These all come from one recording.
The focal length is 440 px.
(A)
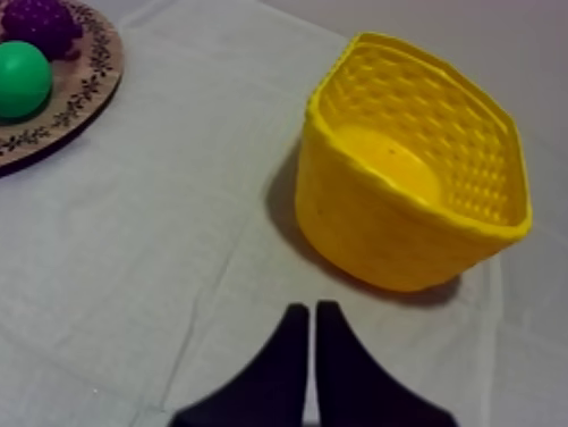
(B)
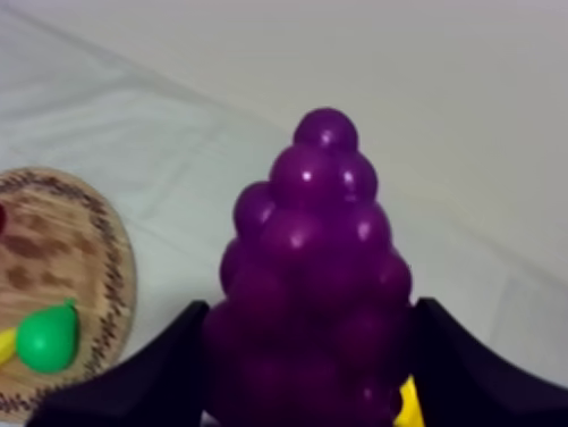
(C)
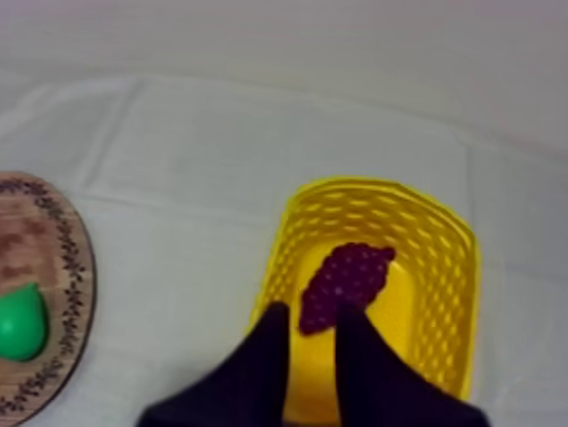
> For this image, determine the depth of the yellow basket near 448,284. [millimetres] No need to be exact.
384 millimeters.
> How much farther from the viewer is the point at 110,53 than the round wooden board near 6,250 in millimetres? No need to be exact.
117 millimeters farther.
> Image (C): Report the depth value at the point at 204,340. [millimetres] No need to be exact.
It's roughly 407 millimeters from the lens.
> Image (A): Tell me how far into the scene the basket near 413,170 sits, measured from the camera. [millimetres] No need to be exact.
That's 426 millimeters.
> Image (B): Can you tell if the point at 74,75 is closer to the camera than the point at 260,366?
no
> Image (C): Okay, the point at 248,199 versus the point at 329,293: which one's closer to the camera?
The point at 329,293 is the nearer one.
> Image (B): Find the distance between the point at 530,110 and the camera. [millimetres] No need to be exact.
Estimated at 393 millimeters.
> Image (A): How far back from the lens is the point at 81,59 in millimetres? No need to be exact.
About 383 millimeters from the camera.
